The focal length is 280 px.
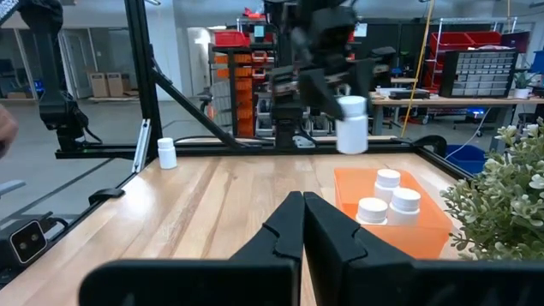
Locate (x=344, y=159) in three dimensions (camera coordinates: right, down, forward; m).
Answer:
(0.187, 0.018, 0.707)

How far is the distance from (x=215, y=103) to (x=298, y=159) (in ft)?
7.101

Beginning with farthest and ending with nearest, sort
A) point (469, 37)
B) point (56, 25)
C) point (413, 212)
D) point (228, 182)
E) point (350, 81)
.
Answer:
1. point (469, 37)
2. point (56, 25)
3. point (228, 182)
4. point (350, 81)
5. point (413, 212)

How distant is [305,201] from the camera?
0.093 m

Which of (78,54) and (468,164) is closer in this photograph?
(468,164)

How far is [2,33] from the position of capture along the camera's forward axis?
418.3 centimetres

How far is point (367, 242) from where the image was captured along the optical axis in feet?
0.209

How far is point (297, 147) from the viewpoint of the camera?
29.21 inches

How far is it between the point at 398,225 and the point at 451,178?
337 millimetres

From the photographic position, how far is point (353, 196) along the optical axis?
46.5cm

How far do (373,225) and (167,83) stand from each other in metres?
0.591

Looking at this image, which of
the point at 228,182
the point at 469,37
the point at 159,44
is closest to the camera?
the point at 228,182

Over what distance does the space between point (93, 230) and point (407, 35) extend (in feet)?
13.512

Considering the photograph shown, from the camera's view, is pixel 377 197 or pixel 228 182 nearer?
pixel 377 197

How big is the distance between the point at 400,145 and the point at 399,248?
0.492 m

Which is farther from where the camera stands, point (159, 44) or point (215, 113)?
point (159, 44)

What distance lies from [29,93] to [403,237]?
5.901 m

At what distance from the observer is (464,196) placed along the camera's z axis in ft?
0.698

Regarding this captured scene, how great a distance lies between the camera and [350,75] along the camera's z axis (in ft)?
1.265

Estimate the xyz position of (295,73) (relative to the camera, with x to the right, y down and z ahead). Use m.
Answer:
(0.034, -0.116, 0.399)

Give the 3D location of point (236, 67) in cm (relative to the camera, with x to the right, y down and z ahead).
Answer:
(-32.0, -78.1, 250.3)

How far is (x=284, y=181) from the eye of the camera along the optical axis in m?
0.581

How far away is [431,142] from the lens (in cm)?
73.4
